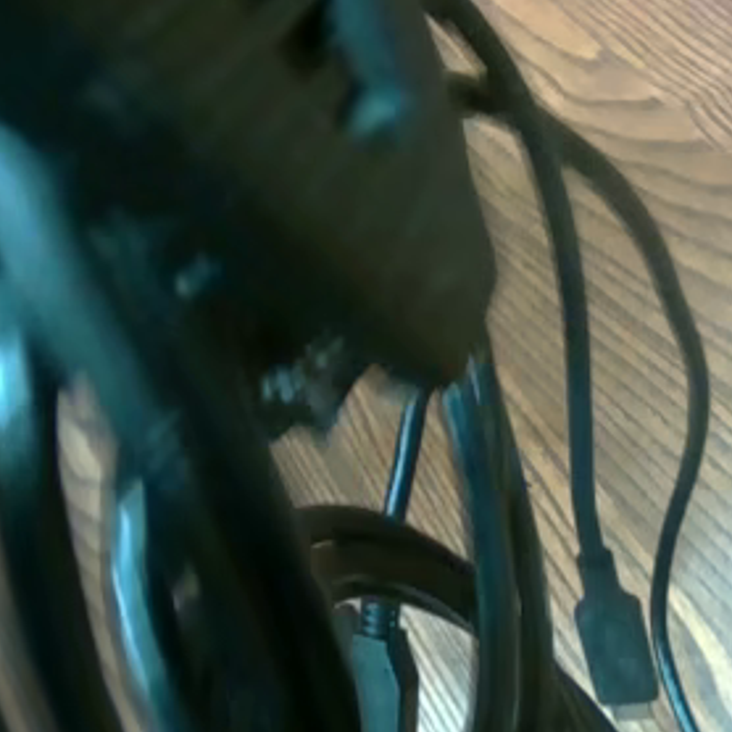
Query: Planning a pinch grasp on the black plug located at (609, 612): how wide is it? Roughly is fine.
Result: 2 cm
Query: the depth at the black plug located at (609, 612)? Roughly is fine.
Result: 30 cm
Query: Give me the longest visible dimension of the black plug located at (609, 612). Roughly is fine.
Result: 6 cm
